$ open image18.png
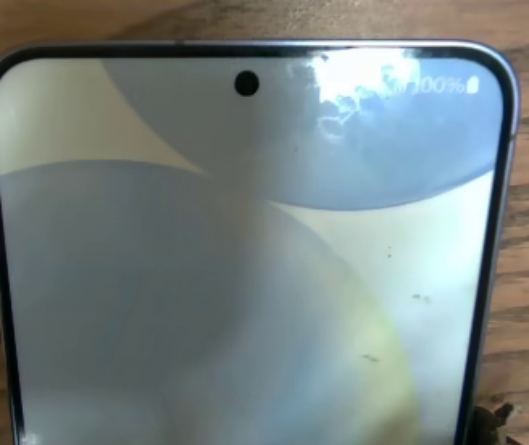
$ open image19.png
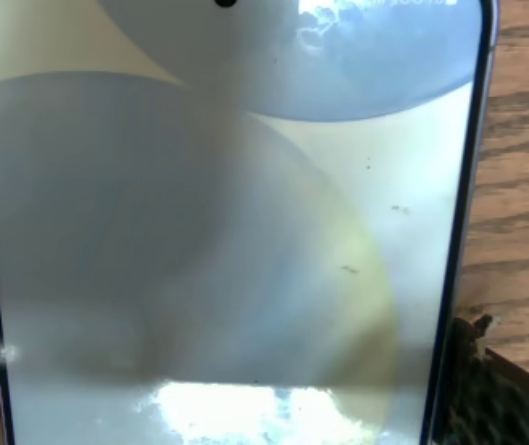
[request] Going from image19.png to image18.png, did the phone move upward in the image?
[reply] no
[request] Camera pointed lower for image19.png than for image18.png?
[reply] yes
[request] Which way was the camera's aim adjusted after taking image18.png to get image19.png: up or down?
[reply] down
